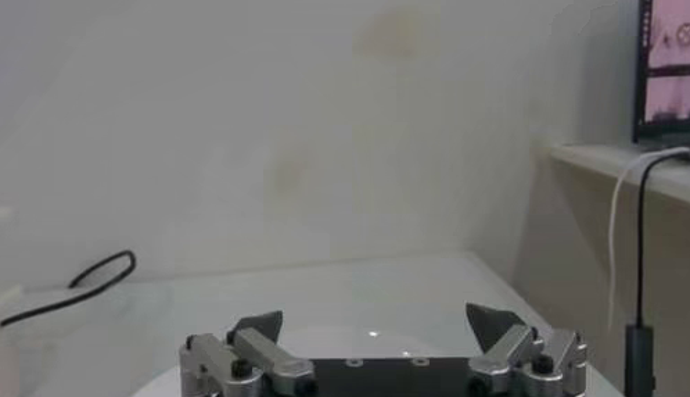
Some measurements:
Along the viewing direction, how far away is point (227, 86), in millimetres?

629 millimetres

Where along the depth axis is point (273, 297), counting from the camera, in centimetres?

60.6 centimetres

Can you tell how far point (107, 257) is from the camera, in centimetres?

66.6 centimetres

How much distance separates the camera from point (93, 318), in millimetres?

576 millimetres

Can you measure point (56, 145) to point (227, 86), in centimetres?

24.3 centimetres

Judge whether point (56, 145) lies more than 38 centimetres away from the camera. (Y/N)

Y

